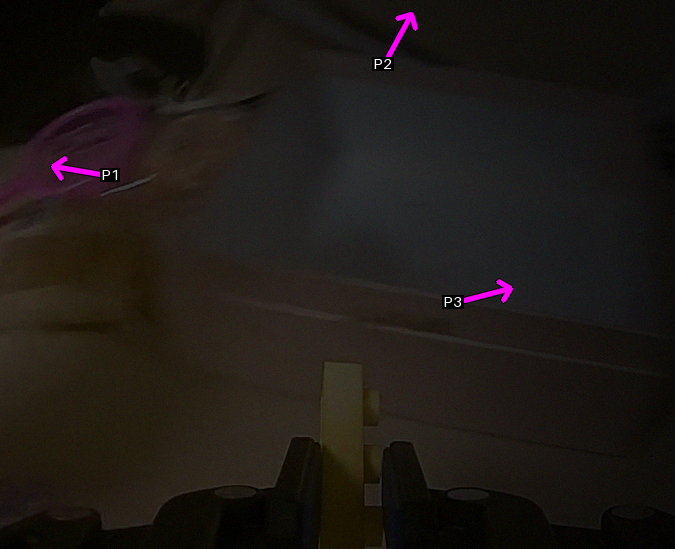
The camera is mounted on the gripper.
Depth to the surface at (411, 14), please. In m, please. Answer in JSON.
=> {"value_m": 0.459}
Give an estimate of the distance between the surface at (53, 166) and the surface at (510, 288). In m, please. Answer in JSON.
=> {"value_m": 0.255}
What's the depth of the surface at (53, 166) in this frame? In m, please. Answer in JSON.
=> {"value_m": 0.401}
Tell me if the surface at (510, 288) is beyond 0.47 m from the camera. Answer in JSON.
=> {"value": false}
